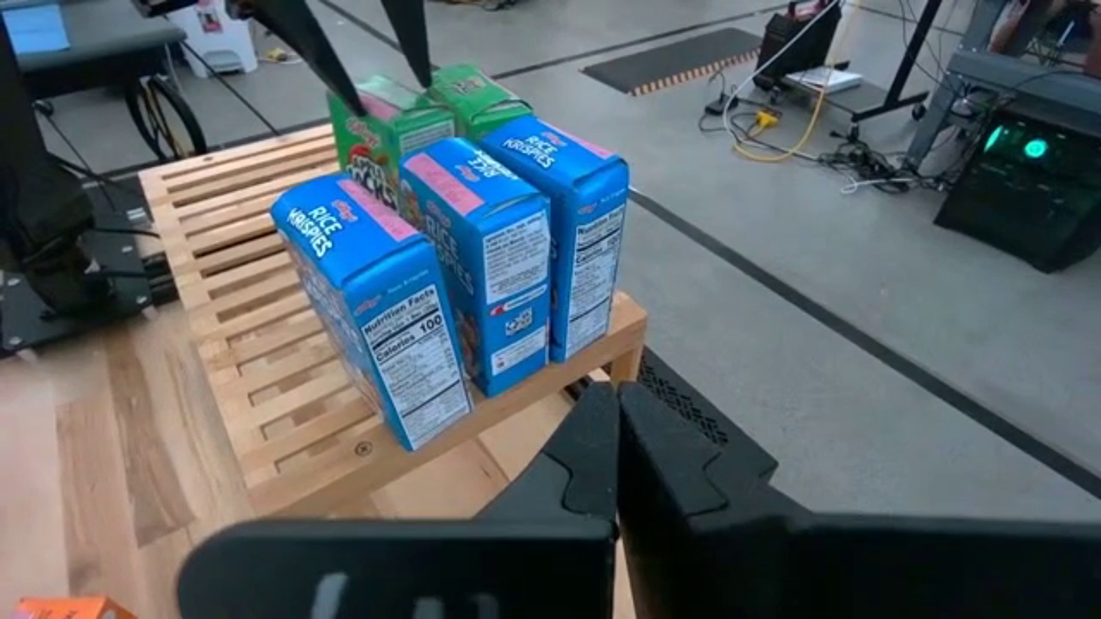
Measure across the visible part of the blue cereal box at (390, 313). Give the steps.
Actual size: about 13.7 cm
Opposite edges: (323, 177), (447, 426)
Size in pixels = sqrt((447 - 323)^2 + (426 - 177)^2) = 278 px
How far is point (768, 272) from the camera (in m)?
2.047
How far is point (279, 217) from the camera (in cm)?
23.8
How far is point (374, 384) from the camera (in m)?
0.252
